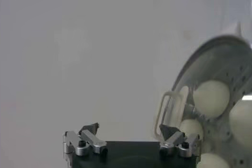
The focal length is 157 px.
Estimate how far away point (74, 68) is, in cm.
58.2
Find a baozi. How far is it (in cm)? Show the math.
Pixel: (210, 98)
Opposite edges: (201, 113), (220, 81)
Apparent size = √((220 − 201)² + (113 − 81)²) = 37 px
True size ≈ 7.6 cm
Depth = focal length × true size ÷ apparent size = 157 × 7.6 ÷ 37 = 32.2 cm
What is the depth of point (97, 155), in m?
0.15
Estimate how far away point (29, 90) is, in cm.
56.6
